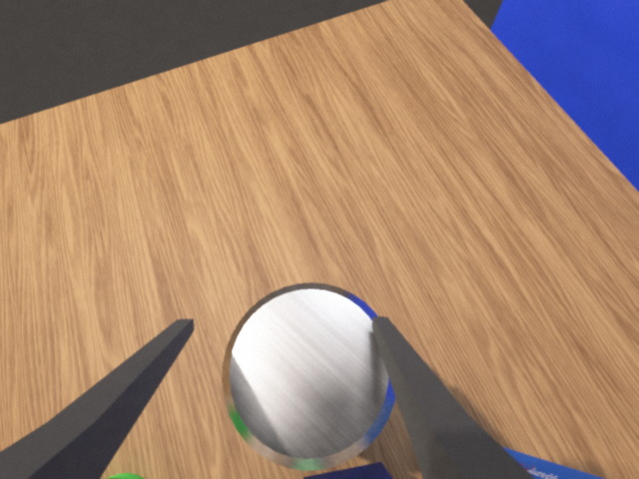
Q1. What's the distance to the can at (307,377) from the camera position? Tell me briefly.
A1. Maybe 12.9 cm.

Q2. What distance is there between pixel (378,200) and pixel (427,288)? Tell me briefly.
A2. Close to 8.2 cm.

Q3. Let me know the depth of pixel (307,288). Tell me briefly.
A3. Roughly 14.2 cm.

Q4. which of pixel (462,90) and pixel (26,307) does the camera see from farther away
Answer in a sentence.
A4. Pixel (462,90) lies farther out.

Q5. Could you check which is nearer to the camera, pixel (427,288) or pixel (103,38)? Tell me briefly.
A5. Going with pixel (427,288).

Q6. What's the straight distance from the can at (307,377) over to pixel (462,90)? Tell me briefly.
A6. roughly 31.7 cm

